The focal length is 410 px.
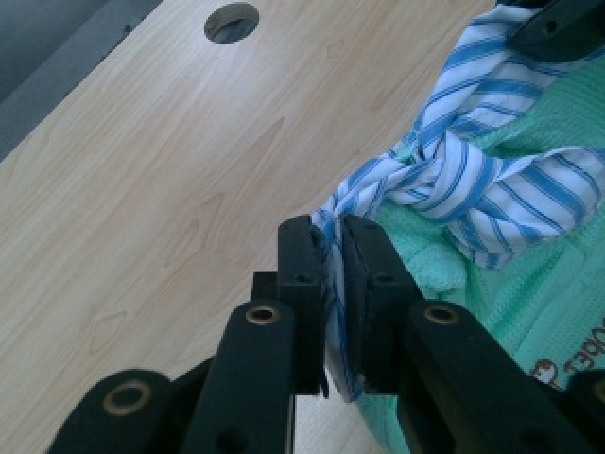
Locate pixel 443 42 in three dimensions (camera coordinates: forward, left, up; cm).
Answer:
(30.3, -10.2, 13.4)

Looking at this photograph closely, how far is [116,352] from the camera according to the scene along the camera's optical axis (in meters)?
0.243

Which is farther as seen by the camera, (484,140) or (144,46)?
(144,46)

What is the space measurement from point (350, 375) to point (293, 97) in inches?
9.93

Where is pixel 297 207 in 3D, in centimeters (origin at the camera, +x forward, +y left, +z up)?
(26.5, 0.3, 1.3)

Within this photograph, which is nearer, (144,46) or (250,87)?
(250,87)

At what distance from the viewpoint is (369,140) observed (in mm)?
278

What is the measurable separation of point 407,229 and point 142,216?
0.720 feet

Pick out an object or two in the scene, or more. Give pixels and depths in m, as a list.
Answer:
- desk (118, 190): 0.292 m
- striped cloth (488, 178): 0.100 m

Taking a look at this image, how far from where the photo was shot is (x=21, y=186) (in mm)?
307

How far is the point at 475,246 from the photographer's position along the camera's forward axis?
4.45 inches

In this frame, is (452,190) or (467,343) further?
(452,190)

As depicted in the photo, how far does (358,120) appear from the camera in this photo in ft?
0.937

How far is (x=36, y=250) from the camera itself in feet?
0.921

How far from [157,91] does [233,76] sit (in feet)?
0.208

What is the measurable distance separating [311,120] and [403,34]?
3.94 inches

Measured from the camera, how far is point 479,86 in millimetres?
105

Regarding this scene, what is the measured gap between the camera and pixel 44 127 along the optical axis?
0.328m
